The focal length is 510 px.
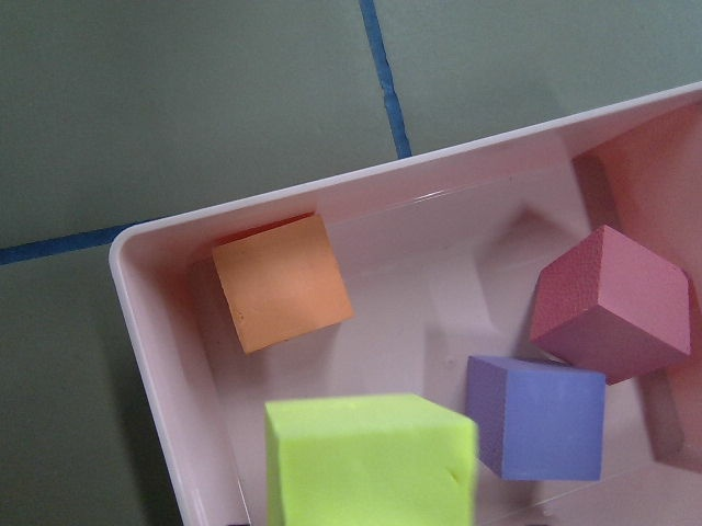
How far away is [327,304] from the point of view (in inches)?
10.89

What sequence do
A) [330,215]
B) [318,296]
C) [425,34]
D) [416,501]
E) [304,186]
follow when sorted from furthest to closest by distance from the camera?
[425,34]
[330,215]
[318,296]
[304,186]
[416,501]

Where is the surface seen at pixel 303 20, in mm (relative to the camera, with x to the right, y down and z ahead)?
(-33, -169, 350)

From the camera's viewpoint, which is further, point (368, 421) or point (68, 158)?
point (68, 158)

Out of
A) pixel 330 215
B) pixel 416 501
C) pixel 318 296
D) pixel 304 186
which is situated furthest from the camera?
pixel 330 215

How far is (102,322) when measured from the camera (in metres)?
0.320

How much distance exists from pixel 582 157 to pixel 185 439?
1.046ft

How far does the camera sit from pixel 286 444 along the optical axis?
145mm

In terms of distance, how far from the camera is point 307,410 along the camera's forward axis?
0.555ft

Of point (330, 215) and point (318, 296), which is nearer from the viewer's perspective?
point (318, 296)

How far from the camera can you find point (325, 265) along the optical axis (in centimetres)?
27.9

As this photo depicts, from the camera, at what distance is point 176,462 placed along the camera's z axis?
0.220 metres

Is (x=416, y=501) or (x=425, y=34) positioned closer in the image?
(x=416, y=501)

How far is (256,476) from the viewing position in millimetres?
324

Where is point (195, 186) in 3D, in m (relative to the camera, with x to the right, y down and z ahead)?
(-0.102, -0.052, 0.333)

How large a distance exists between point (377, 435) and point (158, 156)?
0.256m

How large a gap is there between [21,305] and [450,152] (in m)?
0.273

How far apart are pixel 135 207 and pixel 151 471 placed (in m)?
0.167

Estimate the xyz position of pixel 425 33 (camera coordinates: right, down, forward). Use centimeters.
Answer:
(5.2, -16.5, 36.1)

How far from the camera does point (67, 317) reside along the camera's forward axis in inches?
12.52

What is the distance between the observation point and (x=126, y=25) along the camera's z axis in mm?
335

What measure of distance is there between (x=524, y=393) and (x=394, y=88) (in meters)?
0.218

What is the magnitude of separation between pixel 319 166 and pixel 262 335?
131 mm
